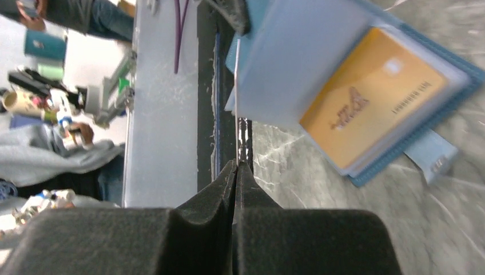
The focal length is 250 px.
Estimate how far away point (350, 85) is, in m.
0.19
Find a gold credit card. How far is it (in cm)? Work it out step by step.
Location: (382, 83)
Edge pixels: (320, 145), (412, 53)
Span in the image = √((412 − 320)² + (145 − 53)²) = 130 px
Physical span ≈ 8.9 cm
Depth = focal length × physical span ÷ span in the image = 250 × 8.9 ÷ 130 = 17.1 cm
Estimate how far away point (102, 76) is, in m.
2.31
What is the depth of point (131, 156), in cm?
66.9
